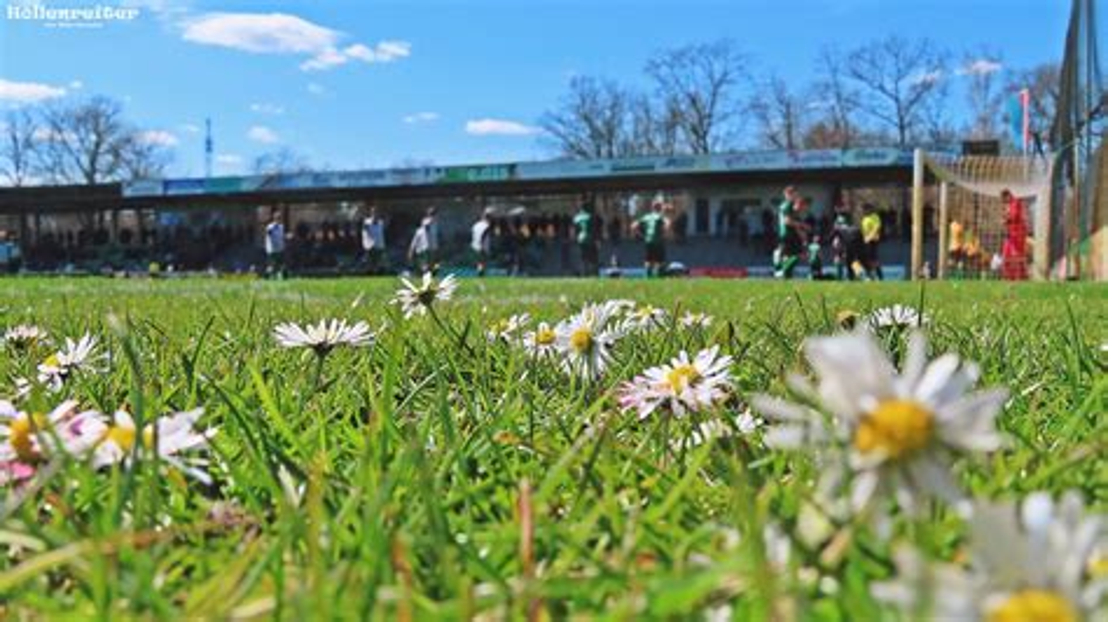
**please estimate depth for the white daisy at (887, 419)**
159 mm

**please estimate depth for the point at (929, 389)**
159 mm

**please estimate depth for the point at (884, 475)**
159 mm

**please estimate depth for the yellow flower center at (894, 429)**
159 mm

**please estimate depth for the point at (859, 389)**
159 mm

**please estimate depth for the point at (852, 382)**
159 mm

